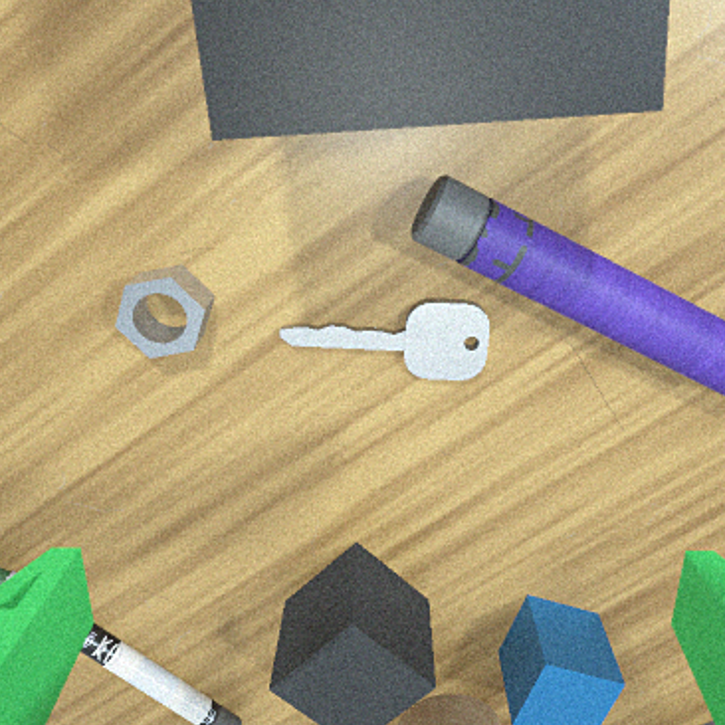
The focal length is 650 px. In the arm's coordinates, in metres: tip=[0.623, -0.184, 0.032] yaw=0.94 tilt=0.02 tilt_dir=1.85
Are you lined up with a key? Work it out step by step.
Key: at (418, 341)
Spot straight below the gripper: (384, 355)
Offset right in the image ≈ 0.009 m
Offset up in the image ≈ 0.006 m
Image right, in the arm's axes = (cos(yaw), sin(yaw)) = (cos(0.94), sin(0.94)) = (0.590, 0.808)
Image up, in the arm's axes = (-sin(yaw), cos(yaw)) = (-0.808, 0.590)
Move = offset right · image right + offset up · image up = 0.009 · (0.590, 0.808) + 0.006 · (-0.808, 0.590) = (0.000, 0.011) m
Target = tip + move = (0.623, -0.184) + (0.000, 0.011) = (0.623, -0.173) m
Distance to move = √(0.000² + 0.011²) = 0.011 m
Lined up (within 0.02 m)? 0.011 < 0.02, so yes
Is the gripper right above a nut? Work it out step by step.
Nut: at (155, 329)
Spot straight below the gripper: (384, 355)
Offset right in the image ≈ -0.057 m
Offset up in the image ≈ 0.009 m
Image right, in the arm's axes = (cos(yaw), sin(yaw)) = (cos(0.94), sin(0.94)) = (0.590, 0.808)
Image up, in the arm's axes = (-sin(yaw), cos(yaw)) = (-0.808, 0.590)
Move = offset right · image right + offset up · image up = -0.057 · (0.590, 0.808) + 0.009 · (-0.808, 0.590) = (-0.041, -0.041) m
Target = tip + move = (0.623, -0.184) + (-0.041, -0.041) = (0.582, -0.225) m
Distance to move = √((-0.041)² + (-0.041)²) = 0.058 m
Lined up (within 0.02 m)? 0.058 ≥ 0.02, so no
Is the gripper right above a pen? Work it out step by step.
Pen: at (135, 668)
Spot straight below the gripper: (384, 355)
Offset right in the image ≈ -0.074 m
Offset up in the image ≈ -0.101 m
Image right, in the arm's axes = (cos(yaw), sin(yaw)) = (cos(0.94), sin(0.94)) = (0.590, 0.808)
Image up, in the arm's axes = (-sin(yaw), cos(yaw)) = (-0.808, 0.590)
Move = offset right · image right + offset up · image up = -0.074 · (0.590, 0.808) + (-0.101) · (-0.808, 0.590) = (0.038, -0.119) m
Target = tip + move = (0.623, -0.184) + (0.038, -0.119) = (0.661, -0.303) m
Distance to move = √(0.038² + (-0.119)²) = 0.125 m
Lined up (within 0.02 m)? 0.125 ≥ 0.02, so no
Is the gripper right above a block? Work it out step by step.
Block: at (355, 646)
Spot straight below the gripper: (384, 355)
Offset right in the image ≈ -0.007 m
Offset up in the image ≈ -0.066 m
Image right, in the arm's axes = (cos(yaw), sin(yaw)) = (cos(0.94), sin(0.94)) = (0.590, 0.808)
Image up, in the arm's axes = (-sin(yaw), cos(yaw)) = (-0.808, 0.590)
Move = offset right · image right + offset up · image up = -0.007 · (0.590, 0.808) + (-0.066) · (-0.808, 0.590) = (0.049, -0.045) m
Target = tip + move = (0.623, -0.184) + (0.049, -0.045) = (0.672, -0.229) m
Distance to move = √(0.049² + (-0.045)²) = 0.067 m
Lined up (within 0.02 m)? 0.067 ≥ 0.02, so no
